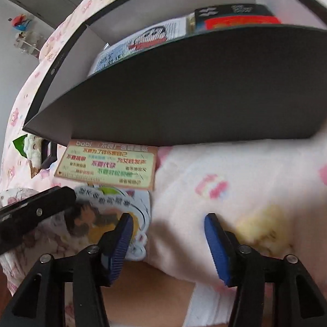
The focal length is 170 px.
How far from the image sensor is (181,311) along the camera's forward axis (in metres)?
0.109

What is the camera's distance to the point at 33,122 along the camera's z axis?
14.2 cm

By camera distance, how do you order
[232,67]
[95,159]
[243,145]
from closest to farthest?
[232,67] < [243,145] < [95,159]

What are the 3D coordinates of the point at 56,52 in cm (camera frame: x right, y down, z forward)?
(-51.4, -54.2, 55.5)

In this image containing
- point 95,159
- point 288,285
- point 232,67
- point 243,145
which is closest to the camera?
point 288,285

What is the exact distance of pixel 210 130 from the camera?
13.5cm

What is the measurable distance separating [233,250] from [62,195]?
0.134 metres

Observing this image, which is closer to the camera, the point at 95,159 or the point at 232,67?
the point at 232,67

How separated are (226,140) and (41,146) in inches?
14.53

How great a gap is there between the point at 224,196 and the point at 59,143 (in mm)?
222

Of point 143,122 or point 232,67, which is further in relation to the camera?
point 143,122

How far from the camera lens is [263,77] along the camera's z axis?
2.78 inches

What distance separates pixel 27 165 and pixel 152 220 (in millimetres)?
439

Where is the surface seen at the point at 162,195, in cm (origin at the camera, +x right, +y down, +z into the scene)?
(-0.1, 2.8, 14.4)

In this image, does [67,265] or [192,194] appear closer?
[67,265]

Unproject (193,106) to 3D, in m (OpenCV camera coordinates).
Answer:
(0.020, -0.039, 0.109)

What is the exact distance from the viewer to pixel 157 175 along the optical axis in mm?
156

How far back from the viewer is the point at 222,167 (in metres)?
0.126

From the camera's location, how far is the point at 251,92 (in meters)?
0.084

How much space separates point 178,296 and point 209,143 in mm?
147

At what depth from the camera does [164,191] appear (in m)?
0.145

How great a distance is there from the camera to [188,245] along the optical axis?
117 millimetres

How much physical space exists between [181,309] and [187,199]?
0.105 meters
